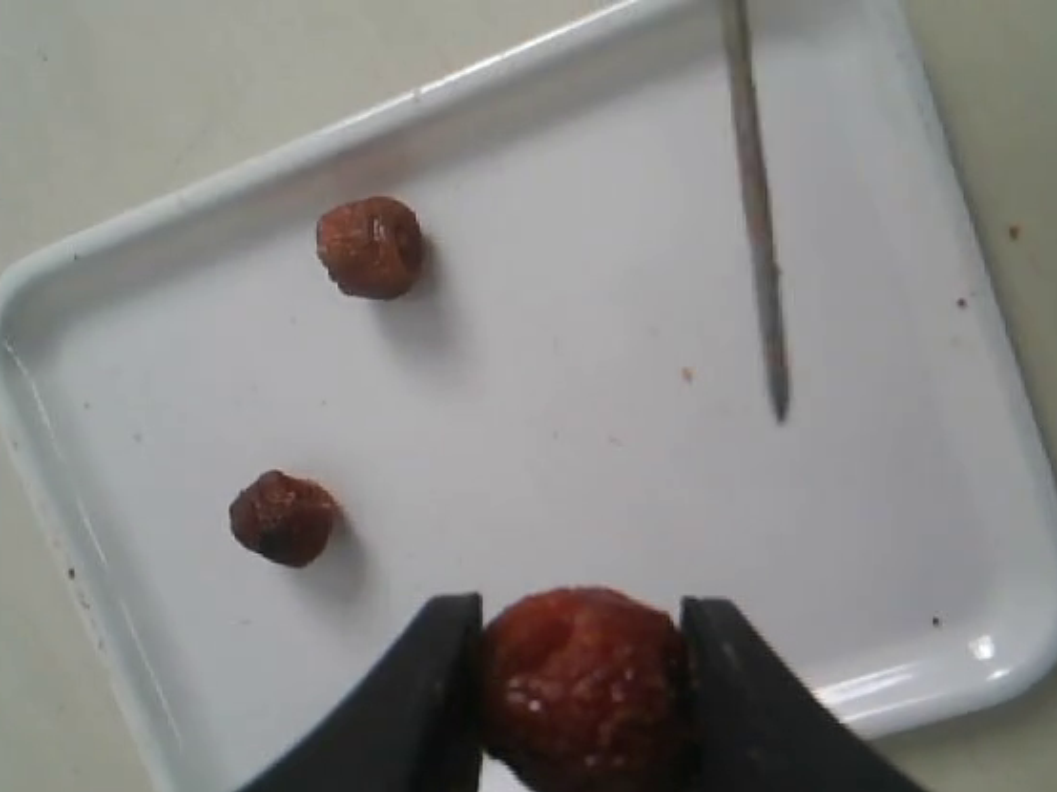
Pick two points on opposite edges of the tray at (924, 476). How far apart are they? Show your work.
True span: about 26.2 cm
Edges: (71, 589), (995, 294)
Apparent span = sqrt((995 - 71)^2 + (589 - 294)^2) = 970 px
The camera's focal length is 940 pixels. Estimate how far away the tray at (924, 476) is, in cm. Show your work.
Depth = focal length * true span / apparent span = 940 * 26.2 / 970 = 25.4 cm
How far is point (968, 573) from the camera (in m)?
0.24
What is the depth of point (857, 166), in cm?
23.1
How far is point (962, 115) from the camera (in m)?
0.23
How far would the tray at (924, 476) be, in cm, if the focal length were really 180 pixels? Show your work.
Depth = focal length * true span / apparent span = 180 * 26.2 / 970 = 4.9 cm
